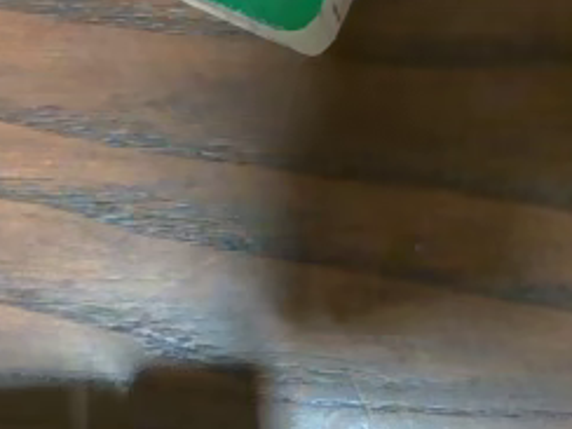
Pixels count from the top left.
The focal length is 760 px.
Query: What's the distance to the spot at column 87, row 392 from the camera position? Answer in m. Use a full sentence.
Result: The spot at column 87, row 392 appears at a camera distance of 0.127 metres.
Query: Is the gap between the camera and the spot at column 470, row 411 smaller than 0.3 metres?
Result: yes
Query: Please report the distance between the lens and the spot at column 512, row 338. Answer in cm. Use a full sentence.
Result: The camera is separated from the spot at column 512, row 338 by 11.8 centimetres.
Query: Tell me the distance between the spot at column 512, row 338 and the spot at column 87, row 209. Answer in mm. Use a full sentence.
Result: The segment joining the spot at column 512, row 338 and the spot at column 87, row 209 has a length of 70 millimetres.
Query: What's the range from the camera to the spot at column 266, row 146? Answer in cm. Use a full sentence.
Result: From where the picture was taken, the spot at column 266, row 146 is about 11.9 centimetres away.
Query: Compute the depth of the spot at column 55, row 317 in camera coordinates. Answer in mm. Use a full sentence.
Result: The range from the camera to the spot at column 55, row 317 is 126 millimetres.
